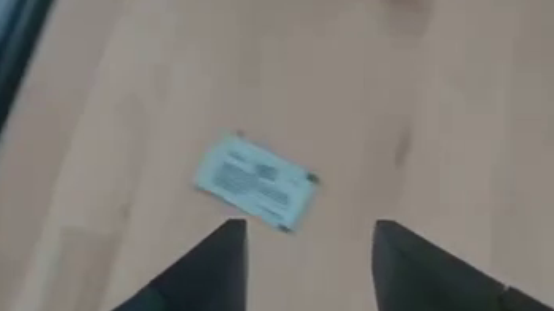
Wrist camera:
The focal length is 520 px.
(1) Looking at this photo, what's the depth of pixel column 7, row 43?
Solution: 31.8 centimeters.
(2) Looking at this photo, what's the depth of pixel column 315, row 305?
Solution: 24.9 centimeters.
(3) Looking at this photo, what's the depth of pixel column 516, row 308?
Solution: 6.9 centimeters.
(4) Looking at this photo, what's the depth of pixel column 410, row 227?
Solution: 25.8 centimeters.
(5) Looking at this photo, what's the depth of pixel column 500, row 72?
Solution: 28.1 centimeters.
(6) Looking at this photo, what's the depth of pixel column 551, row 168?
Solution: 26.1 centimeters.
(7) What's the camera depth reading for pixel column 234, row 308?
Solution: It's about 9.5 centimeters away.
